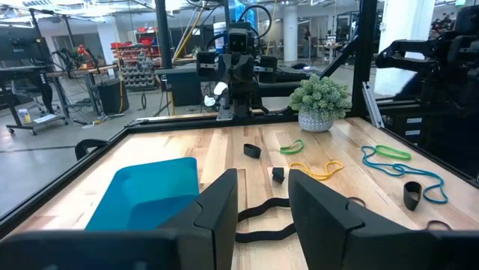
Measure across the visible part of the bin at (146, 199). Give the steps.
True size ≈ 12.6 cm
Edges: (99, 204), (198, 188)
Apparent size = sqrt((198 - 99)^2 + (204 - 188)^2) = 100 px
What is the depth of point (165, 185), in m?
0.356
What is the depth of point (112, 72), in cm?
357.2
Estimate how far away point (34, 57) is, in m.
3.093
